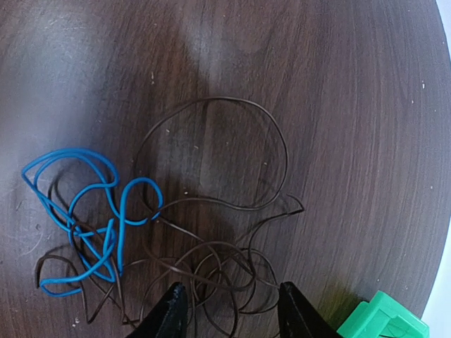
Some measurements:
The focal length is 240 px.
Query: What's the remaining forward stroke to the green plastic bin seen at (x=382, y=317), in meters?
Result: 0.024
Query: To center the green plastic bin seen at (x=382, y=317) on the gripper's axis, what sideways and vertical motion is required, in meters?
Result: 0.134 to the right, 0.095 down
